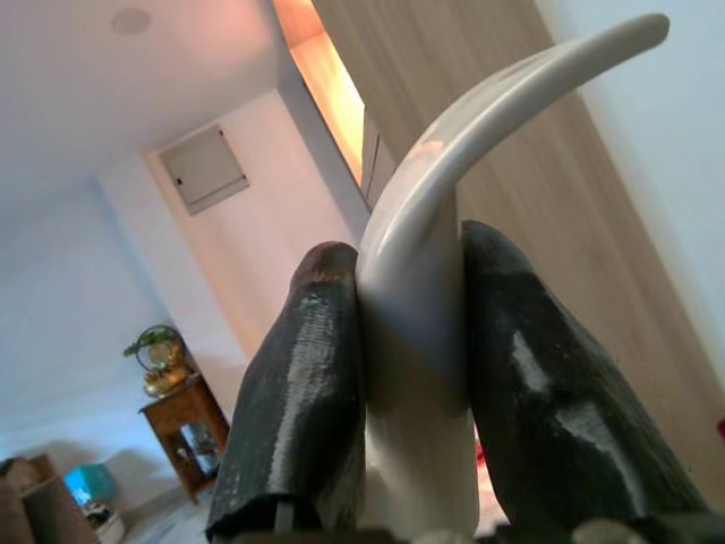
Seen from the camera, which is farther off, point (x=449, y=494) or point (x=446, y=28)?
point (x=446, y=28)
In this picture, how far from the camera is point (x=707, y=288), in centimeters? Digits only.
92.5
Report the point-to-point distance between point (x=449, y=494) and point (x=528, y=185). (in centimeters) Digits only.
102.2
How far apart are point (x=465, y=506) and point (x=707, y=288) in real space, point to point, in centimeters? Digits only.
107.6
